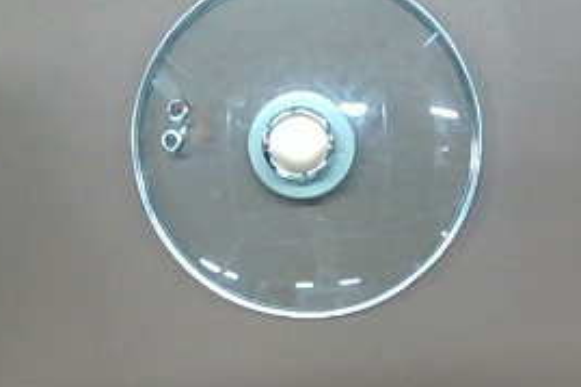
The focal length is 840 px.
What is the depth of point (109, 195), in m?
0.588
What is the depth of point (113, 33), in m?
0.577
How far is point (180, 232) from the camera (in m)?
0.589
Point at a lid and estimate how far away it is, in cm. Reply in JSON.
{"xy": [305, 130], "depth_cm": 52.2}
